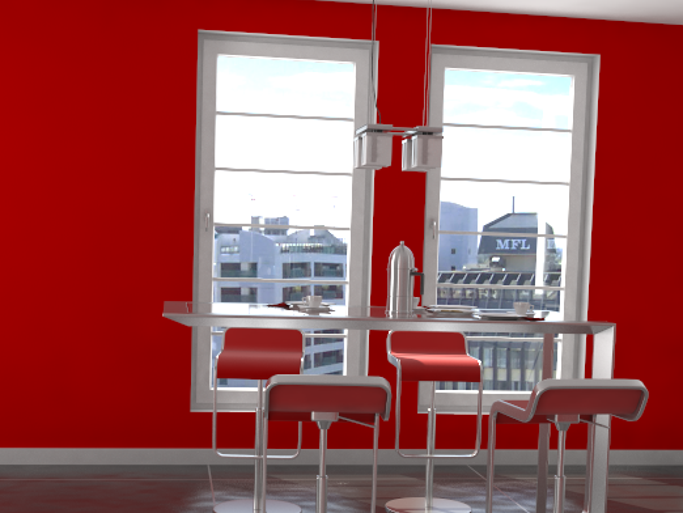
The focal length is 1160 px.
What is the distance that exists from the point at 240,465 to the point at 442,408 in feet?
4.09

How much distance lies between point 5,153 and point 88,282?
2.64 feet

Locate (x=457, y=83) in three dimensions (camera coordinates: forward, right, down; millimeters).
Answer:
(6789, 671, -998)

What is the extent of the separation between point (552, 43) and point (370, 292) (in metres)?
1.77

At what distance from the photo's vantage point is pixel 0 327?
6.32m

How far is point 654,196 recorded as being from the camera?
22.5 ft

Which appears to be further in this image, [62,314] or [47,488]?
[62,314]

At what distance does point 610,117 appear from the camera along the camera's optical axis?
680 centimetres

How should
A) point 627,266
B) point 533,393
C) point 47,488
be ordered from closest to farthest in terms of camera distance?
point 533,393 → point 47,488 → point 627,266

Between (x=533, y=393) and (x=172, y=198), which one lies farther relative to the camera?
(x=172, y=198)

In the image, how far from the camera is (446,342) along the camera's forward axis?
18.8 ft

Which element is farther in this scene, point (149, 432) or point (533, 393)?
point (149, 432)

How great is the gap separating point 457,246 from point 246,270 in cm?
124

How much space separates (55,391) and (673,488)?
11.2 ft

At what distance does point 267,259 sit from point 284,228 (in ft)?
0.67

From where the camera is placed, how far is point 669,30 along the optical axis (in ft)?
22.4

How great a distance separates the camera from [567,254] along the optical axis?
6887 millimetres

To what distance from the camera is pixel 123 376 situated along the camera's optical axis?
6420mm

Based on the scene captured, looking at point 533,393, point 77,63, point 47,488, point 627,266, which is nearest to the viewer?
point 533,393

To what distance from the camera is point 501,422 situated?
4109 mm

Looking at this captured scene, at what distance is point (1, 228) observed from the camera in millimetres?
6313

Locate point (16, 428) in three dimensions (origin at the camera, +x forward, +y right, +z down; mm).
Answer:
(6340, -1780, 943)

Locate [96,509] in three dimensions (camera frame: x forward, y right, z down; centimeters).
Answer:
(534, -114, 117)
